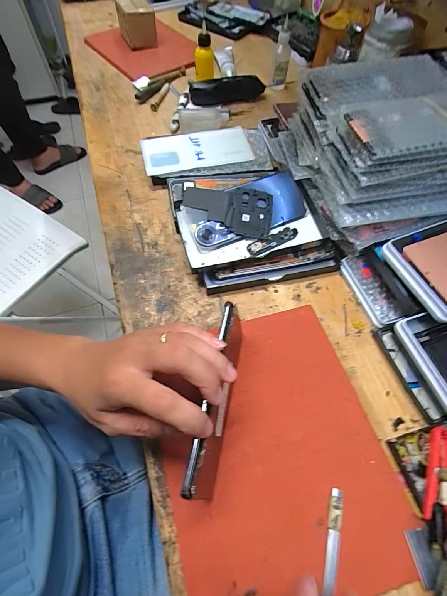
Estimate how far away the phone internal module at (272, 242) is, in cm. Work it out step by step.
Edge pixels: (249, 253), (297, 231)
Real size ≈ 6.7 cm
Apparent size = √((297 − 249)² + (253 − 231)²) = 53 px
Focal length ≈ 300 px
Depth = focal length × real size / apparent size = 300 × 6.7 / 53 = 37.9 cm
